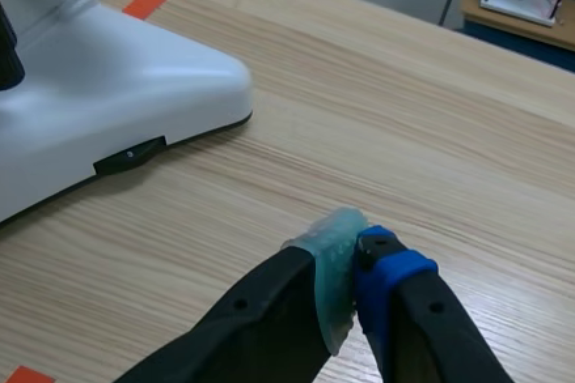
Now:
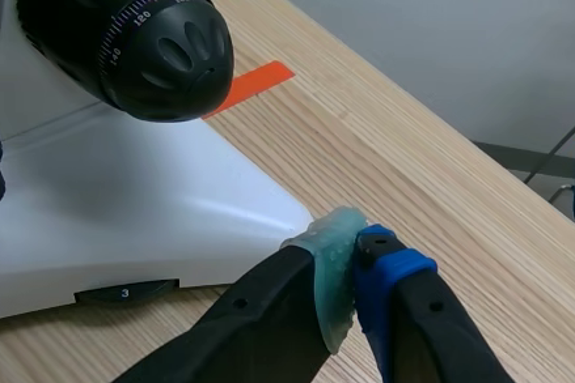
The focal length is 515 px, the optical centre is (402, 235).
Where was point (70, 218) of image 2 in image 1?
[69, 99]
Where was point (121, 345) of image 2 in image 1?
[144, 199]
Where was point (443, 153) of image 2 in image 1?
[329, 9]
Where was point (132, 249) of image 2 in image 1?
[123, 112]
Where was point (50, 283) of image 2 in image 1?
[74, 154]
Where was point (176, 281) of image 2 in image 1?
[162, 138]
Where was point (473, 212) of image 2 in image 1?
[369, 44]
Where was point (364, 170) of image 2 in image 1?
[271, 38]
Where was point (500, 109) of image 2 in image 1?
out of view
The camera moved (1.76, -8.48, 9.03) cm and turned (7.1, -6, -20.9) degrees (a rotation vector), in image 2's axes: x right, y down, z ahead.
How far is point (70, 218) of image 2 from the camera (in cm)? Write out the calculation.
Same point in image 1: (69, 99)
Lens distortion: too large to triangulate
Depth ≈ 20.6 cm
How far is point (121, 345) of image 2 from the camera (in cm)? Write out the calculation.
Same point in image 1: (144, 199)
Lens distortion: small
Without the rotation = (144, 199) rotated by (-7.1, 6, 20.9) degrees = (226, 186)
Parallax in y = 186 - 345 = -159 px
Pixels from centre = 186 - 235 = -49 px
Depth = (focal length · move down - pixels from centre · move ahead) / parallax = (515 · (-8.48) - (-49) · 9.03) / (-159) = (-4367.2 - (-442.47)) / (-159) = -3924.73 / (-159) = 24.7 cm
